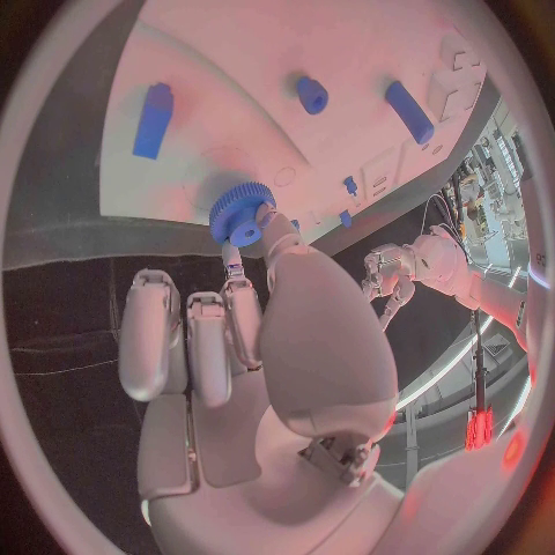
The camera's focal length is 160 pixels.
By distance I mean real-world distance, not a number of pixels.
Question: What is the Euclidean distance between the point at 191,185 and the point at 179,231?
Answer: Around 6.5 centimeters.

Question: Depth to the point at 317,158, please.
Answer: Roughly 11.8 centimeters.

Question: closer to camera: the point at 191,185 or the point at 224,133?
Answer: Looks like the point at 224,133.

